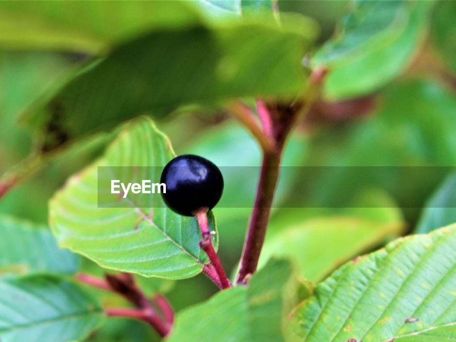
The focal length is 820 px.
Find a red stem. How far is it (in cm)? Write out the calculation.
Position in the image: (259, 217)
Edge pixels: (243, 282), (274, 154)
Size in the image = sqrt((274 - 243)**2 + (282 - 154)**2) = 132 px
Real size ~ 1.8 cm
Depth = focal length * real size / size in the image = 820 * 1.8 / 132 = 11.2 cm
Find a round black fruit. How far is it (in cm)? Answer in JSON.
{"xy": [191, 184], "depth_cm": 10.1}
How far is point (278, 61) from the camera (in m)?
0.090
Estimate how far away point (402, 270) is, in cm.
10.9
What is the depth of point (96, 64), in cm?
9.5
